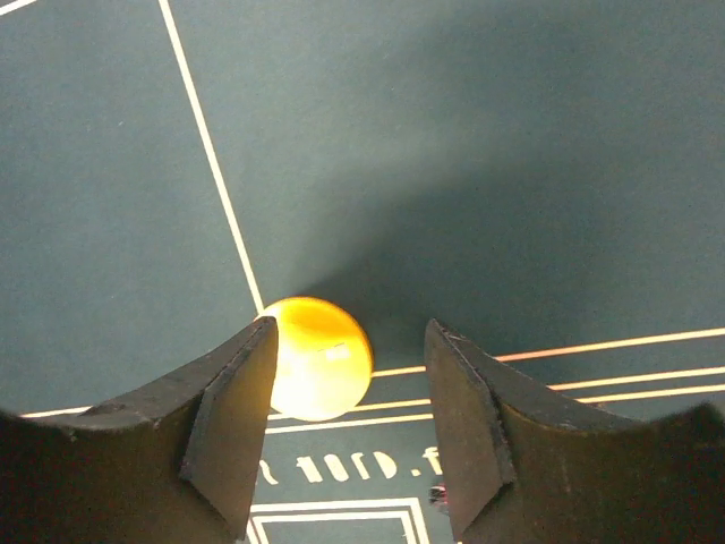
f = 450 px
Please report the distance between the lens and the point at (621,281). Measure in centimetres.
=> The point at (621,281) sits about 13.4 centimetres away.
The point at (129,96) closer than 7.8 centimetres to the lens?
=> No.
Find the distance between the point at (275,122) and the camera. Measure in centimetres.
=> The camera is 14.1 centimetres from the point at (275,122).
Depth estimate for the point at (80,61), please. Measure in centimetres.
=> Estimated at 14.6 centimetres.
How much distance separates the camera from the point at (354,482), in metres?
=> Estimated at 0.176 metres.
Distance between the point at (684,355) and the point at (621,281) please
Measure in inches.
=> The distance is about 1.2 inches.
